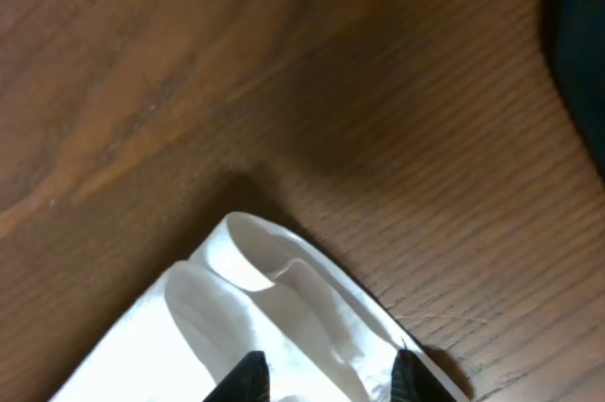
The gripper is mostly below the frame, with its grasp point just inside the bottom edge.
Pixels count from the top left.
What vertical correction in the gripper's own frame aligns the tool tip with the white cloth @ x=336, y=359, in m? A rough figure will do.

down by 0.04

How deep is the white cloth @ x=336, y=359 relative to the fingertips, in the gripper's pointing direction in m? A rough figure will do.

0.05

